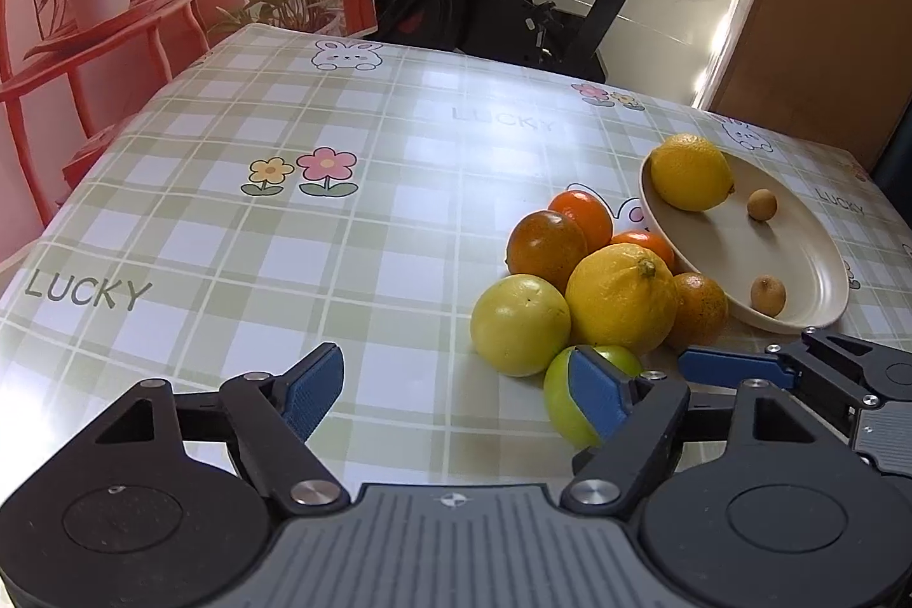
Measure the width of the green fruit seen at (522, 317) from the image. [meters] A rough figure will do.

0.04 meters

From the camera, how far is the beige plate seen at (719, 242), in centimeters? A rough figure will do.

31 centimeters

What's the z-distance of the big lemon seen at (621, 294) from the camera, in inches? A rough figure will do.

8 inches

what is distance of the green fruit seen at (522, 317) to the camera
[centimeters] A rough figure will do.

20 centimeters

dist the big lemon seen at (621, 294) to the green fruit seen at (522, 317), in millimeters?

44 millimeters

